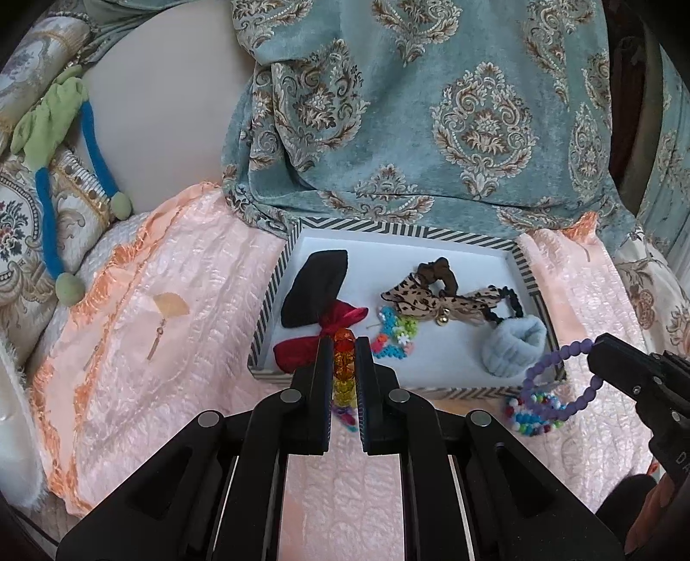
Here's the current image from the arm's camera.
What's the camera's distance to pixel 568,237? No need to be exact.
40 centimetres
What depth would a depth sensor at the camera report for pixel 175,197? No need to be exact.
47 centimetres
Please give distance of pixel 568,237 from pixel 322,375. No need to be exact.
58 centimetres
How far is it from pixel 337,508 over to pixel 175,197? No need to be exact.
59 centimetres
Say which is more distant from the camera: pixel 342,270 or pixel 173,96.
pixel 173,96
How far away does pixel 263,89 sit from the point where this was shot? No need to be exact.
33 centimetres
